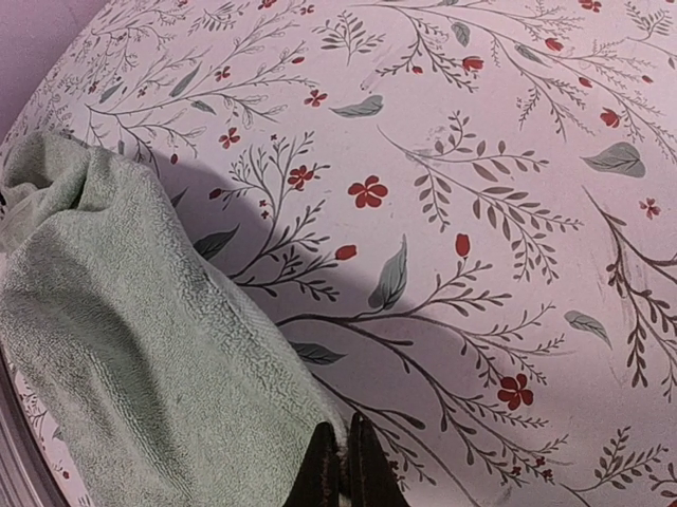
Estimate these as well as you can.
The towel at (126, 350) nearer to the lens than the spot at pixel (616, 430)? no
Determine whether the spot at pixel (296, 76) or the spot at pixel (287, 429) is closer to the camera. the spot at pixel (287, 429)
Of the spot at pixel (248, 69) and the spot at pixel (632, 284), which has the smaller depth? the spot at pixel (632, 284)
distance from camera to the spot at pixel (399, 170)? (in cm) 15.8 centimetres
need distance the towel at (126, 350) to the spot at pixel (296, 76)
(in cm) 18.0 centimetres
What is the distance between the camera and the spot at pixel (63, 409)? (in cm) 14.8 centimetres
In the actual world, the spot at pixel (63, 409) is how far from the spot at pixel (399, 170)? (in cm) 22.2 centimetres
